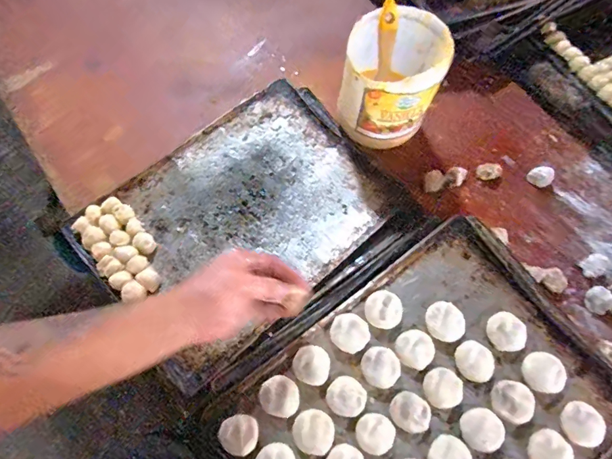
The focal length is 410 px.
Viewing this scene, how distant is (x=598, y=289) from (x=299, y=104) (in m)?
0.555

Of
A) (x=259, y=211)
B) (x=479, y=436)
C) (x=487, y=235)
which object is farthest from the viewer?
(x=259, y=211)

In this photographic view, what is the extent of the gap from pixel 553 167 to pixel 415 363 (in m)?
0.458

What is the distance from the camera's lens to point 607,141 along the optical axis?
0.728 meters

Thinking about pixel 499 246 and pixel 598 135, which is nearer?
pixel 499 246

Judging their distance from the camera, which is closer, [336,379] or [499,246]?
[336,379]

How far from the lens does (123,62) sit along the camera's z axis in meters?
0.934

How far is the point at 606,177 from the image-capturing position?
71.9 cm

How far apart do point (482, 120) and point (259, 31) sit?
464mm

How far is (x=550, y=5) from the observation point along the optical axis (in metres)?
0.757

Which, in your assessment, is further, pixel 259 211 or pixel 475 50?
pixel 475 50

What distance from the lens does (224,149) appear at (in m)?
0.687

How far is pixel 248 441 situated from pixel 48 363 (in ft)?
0.774

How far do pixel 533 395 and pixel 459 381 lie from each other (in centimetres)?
8.9

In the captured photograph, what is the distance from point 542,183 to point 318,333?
0.460m

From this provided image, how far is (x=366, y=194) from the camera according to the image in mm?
676

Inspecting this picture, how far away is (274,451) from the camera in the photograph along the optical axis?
0.477 m

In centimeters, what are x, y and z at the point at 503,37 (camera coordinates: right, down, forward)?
(35.6, -34.8, 75.9)

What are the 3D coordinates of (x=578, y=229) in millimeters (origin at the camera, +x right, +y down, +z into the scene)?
(436, 0, 679)

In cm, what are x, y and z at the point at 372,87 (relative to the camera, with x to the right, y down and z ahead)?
(9.3, -20.1, 58.4)

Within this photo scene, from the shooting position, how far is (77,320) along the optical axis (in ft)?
1.241

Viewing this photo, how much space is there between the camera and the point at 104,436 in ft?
1.253

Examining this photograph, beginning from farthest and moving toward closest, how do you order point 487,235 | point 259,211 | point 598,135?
point 598,135, point 259,211, point 487,235
